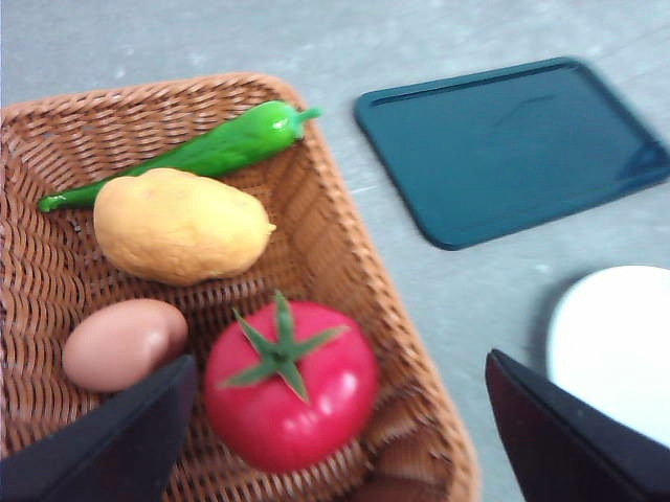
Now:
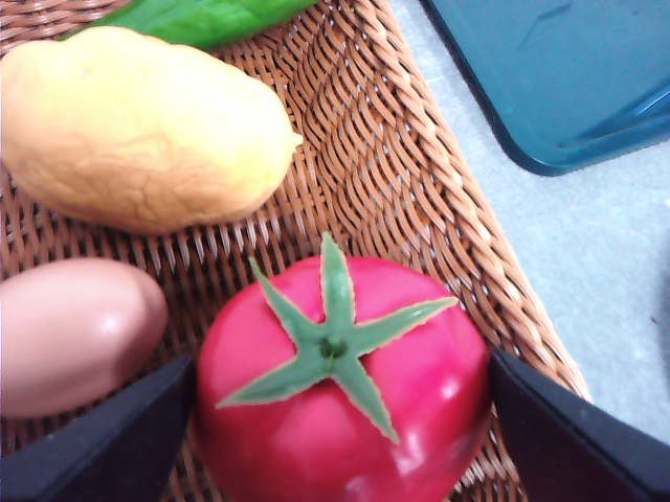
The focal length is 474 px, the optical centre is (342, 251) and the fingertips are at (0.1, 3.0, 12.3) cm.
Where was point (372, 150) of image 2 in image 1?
[320, 234]
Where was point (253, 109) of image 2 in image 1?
[245, 212]
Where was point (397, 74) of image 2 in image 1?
[331, 191]
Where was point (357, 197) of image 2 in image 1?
[312, 264]
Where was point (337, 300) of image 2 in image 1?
[284, 330]
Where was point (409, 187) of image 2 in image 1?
[340, 257]
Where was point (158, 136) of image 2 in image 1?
[189, 227]
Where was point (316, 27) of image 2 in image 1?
[288, 160]
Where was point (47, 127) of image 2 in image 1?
[128, 223]
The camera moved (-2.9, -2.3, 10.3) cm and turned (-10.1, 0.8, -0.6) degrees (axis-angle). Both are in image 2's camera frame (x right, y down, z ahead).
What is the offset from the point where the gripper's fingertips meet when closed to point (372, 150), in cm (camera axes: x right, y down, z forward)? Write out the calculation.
Same point in image 1: (320, 234)
Lens distortion: small
With the camera's turn undone = (320, 234) rotated by (10.1, -0.8, 0.6) degrees = (313, 149)
Parallax in x = 313 - 372 = -59 px
Pixels from centre = 313 - 342 = -29 px
Depth = (focal length * move right - pixels from centre * move ahead) / parallax = (474 * (-2.9) - (-29) * 10.3) / (-59) = (-1374.6 - (-298.7)) / (-59) = -1075.9 / (-59) = 18.2 cm
Right of the camera = (x - centre x) * depth / focal length = (372 - 342) * 18.2 / 474 = 1.2 cm
Down from the camera = (y - centre y) * depth / focal length = (150 - 251) * 18.2 / 474 = -3.9 cm
Offset = (right, down, depth) - fingertips = (1.2, -3.9, 18.2) - (0.1, 3.0, 12.3) = (1.1, -6.9, 5.9) cm
Is that point where the fingertips would close? no
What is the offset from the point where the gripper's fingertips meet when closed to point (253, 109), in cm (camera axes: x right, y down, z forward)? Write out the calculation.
Same point in image 1: (245, 212)
Lens distortion: small
With the camera's turn undone = (245, 212) rotated by (10.1, -0.8, 0.6) degrees = (236, 124)
Parallax in x = 236 - 253 = -17 px
Pixels from centre = 236 - 342 = -106 px
Depth = (focal length * move right - pixels from centre * move ahead) / parallax = (474 * (-2.9) - (-106) * 10.3) / (-17) = (-1374.6 - (-1091.8)) / (-17) = -282.8 / (-17) = 16.6 cm
Right of the camera = (x - centre x) * depth / focal length = (253 - 342) * 16.6 / 474 = -3.1 cm
Down from the camera = (y - centre y) * depth / focal length = (109 - 251) * 16.6 / 474 = -5.0 cm
Offset = (right, down, depth) - fingertips = (-3.1, -5.0, 16.6) - (0.1, 3.0, 12.3) = (-3.2, -8.0, 4.3) cm
Is that point where the fingertips would close? no
